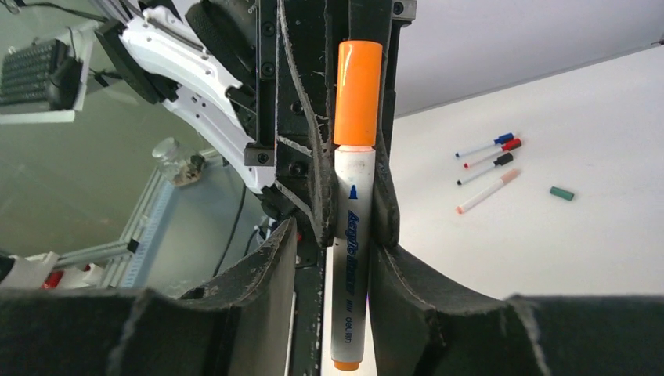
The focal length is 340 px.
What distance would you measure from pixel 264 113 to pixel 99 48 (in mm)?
716

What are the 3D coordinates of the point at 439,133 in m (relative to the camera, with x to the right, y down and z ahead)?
(0.215, -0.112, 0.692)

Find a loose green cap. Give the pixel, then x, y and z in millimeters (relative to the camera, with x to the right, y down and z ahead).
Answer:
[561, 193], at (347, 8, 512)

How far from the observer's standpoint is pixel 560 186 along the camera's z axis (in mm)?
526

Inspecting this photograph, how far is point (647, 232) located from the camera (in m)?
0.444

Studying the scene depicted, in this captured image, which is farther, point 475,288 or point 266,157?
point 475,288

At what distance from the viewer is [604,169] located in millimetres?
516

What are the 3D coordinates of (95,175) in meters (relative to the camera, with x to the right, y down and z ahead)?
(-1.158, -0.060, 1.622)

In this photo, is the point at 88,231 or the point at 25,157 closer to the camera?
the point at 25,157

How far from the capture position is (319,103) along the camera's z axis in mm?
139

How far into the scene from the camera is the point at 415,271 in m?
0.089

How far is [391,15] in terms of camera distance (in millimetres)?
131

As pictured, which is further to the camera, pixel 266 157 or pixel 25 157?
pixel 25 157

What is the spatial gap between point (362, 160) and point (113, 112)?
1764mm

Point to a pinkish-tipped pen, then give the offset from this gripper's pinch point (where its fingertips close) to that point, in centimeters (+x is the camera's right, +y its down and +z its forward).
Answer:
(487, 193), offset (25.6, -0.9, 41.3)

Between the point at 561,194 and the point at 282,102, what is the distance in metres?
0.515

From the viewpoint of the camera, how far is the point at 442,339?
0.051m

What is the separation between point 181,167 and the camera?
88.7 cm

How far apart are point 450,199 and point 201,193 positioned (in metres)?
0.609
